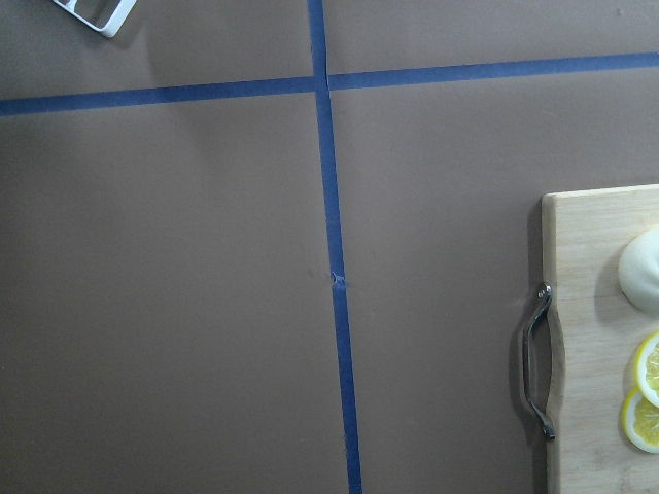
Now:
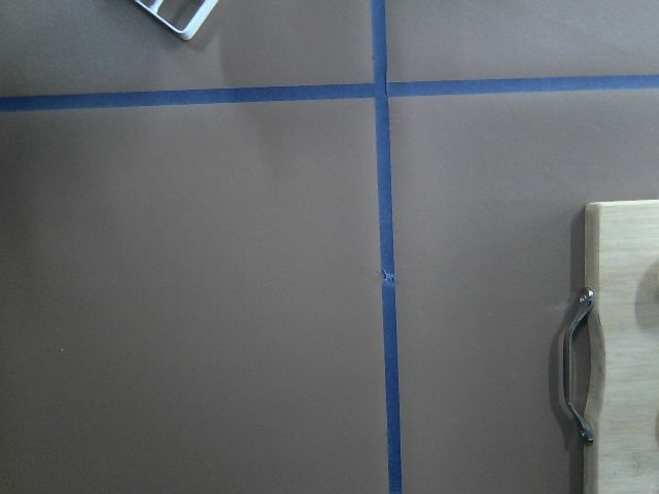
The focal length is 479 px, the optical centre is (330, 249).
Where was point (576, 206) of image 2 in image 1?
[532, 197]
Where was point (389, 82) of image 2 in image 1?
[330, 75]
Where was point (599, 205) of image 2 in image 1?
[556, 196]
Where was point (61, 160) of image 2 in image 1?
out of view
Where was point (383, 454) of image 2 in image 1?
[341, 459]
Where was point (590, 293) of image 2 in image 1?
[548, 288]
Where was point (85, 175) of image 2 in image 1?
[12, 187]
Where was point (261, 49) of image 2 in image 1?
[190, 44]
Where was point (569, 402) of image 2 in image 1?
[530, 400]
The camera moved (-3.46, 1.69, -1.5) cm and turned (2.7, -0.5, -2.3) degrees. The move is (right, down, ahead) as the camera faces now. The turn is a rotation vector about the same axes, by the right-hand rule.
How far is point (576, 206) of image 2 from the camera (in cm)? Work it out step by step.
Match in image 1: (532, 197)
Lens distortion: small
Corrected for the turn = (532, 197) rotated by (-2.7, 0.5, 2.3) degrees = (538, 228)
Disparity in x = 538 − 576 = -38 px
Pixels from centre = 538 − 330 = 208 px
Depth = (focal length × move right − pixels from centre × move ahead) ÷ disparity = (479 × (-3.46) − 208 × (-1.5)) ÷ (-38) = (-1657.34 − (-312)) ÷ (-38) = -1345.34 ÷ (-38) = 35.4 cm
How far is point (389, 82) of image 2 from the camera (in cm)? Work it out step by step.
Match in image 1: (330, 75)
Lens distortion: small
Corrected for the turn = (330, 75) rotated by (-2.7, 0.5, 2.3) degrees = (341, 100)
Disparity in x = 341 − 389 = -48 px
Pixels from centre = 341 − 330 = 11 px
Depth = (focal length × move right − pixels from centre × move ahead) ÷ disparity = (479 × (-3.46) − 11 × (-1.5)) ÷ (-48) = (-1657.34 − (-16.5)) ÷ (-48) = -1640.84 ÷ (-48) = 34.2 cm
